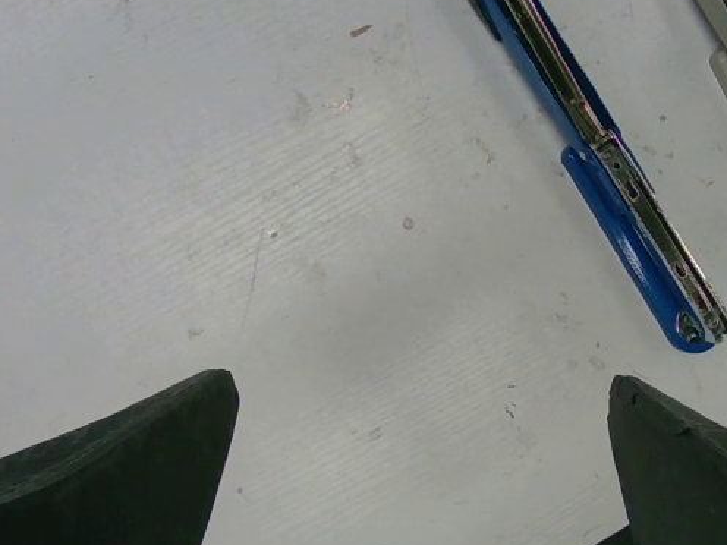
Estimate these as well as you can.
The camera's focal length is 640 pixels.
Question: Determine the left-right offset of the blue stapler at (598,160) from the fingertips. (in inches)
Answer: My estimate is 3.5 in right.

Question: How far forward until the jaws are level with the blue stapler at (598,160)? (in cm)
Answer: About 21.0 cm.

